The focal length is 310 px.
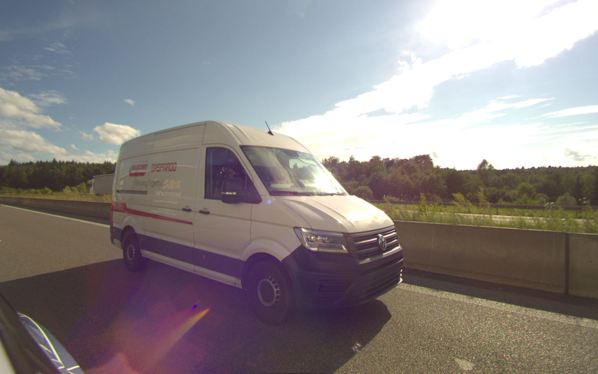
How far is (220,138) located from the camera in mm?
5573

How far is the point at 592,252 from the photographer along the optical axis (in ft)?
14.5

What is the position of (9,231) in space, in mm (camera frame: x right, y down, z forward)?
(-11203, 1745, 12235)

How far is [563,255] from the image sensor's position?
180 inches

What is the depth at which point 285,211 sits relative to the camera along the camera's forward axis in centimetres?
428

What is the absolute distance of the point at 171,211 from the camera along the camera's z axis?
15.7 ft

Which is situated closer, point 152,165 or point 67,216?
point 152,165

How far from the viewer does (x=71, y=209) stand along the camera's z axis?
21.8 metres

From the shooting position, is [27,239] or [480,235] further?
[27,239]

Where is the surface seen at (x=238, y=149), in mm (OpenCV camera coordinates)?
(-1001, -639, 5557)

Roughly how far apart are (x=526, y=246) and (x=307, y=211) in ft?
11.6

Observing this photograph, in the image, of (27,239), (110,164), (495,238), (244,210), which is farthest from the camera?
(27,239)

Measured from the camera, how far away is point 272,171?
5.76 metres

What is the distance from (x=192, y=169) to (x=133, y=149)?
2.20 metres

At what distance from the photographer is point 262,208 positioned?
164 inches

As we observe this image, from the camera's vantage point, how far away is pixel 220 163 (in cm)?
508

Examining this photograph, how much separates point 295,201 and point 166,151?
90.8 inches

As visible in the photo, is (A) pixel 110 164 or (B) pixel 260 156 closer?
(B) pixel 260 156

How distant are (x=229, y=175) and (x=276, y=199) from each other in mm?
1828

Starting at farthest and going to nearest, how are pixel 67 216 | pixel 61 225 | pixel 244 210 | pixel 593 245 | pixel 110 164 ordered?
pixel 67 216, pixel 61 225, pixel 110 164, pixel 593 245, pixel 244 210

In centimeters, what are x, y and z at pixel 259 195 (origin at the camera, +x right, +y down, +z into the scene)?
(-51, 14, 454)

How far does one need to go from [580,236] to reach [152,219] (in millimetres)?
6556

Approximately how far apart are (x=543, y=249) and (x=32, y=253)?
10671mm
